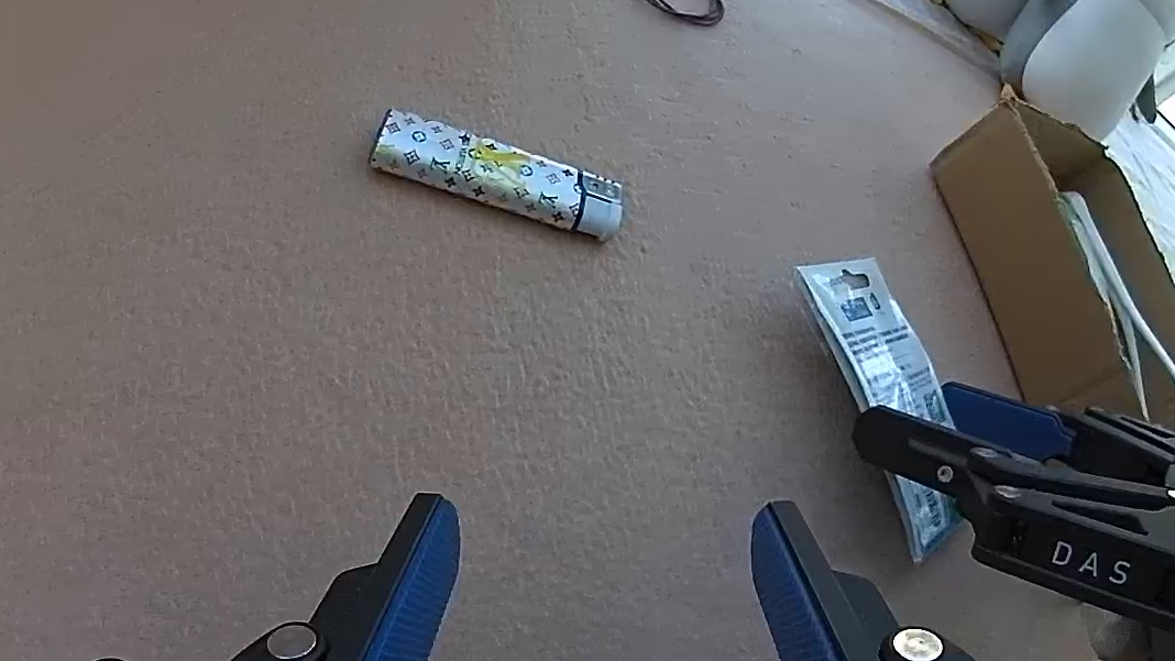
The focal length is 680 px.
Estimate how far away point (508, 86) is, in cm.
23.6
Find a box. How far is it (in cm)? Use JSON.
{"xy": [1001, 174], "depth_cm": 29.4}
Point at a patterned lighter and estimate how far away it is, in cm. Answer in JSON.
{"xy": [421, 149], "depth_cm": 19.6}
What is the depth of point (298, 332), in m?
0.167
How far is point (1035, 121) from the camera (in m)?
0.320
